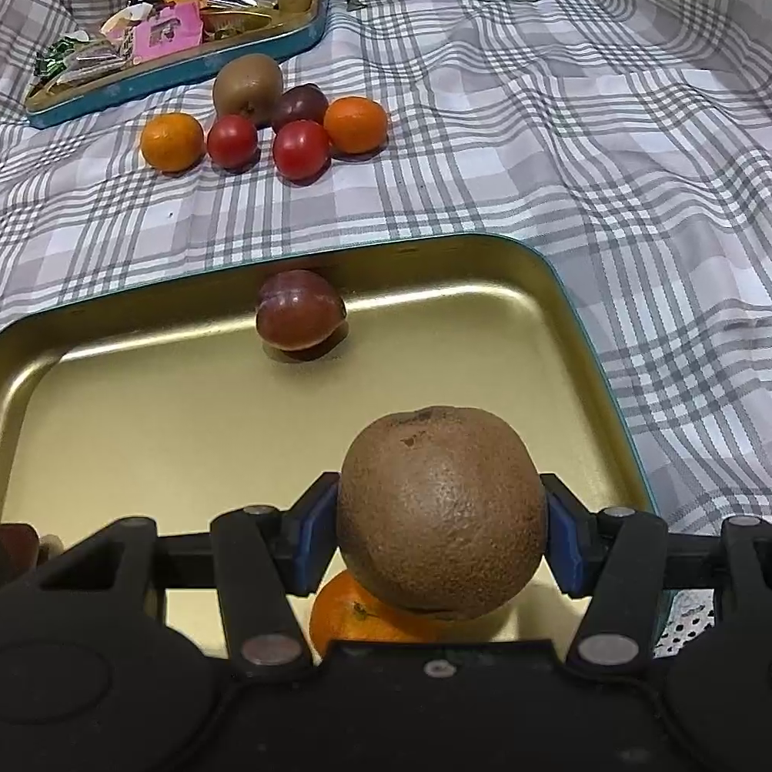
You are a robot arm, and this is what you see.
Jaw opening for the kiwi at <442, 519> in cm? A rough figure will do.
4 centimeters
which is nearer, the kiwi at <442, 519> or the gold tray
the kiwi
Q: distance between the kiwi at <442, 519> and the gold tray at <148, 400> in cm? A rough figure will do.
21 centimeters
